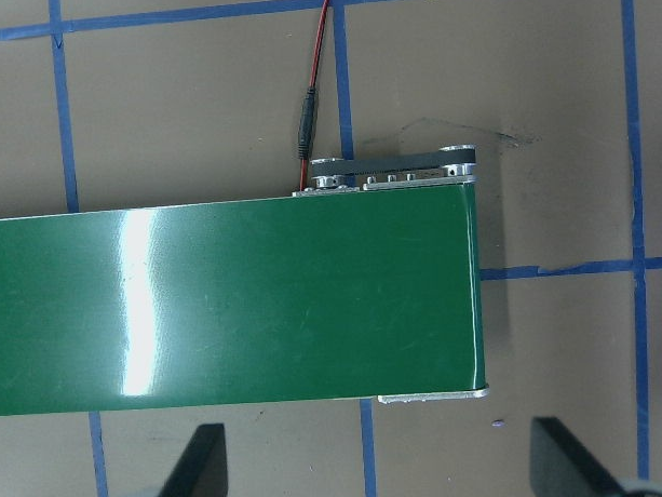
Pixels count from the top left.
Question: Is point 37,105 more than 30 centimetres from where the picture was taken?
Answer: Yes.

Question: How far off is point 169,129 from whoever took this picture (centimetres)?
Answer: Its depth is about 43.0 centimetres.

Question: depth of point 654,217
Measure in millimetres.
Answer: Roughly 410 millimetres.

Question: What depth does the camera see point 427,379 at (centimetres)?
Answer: Roughly 36.3 centimetres from the viewpoint.

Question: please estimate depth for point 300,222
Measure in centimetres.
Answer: That's 36.4 centimetres.

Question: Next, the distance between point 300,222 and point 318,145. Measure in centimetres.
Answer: Looks like 9.1 centimetres.

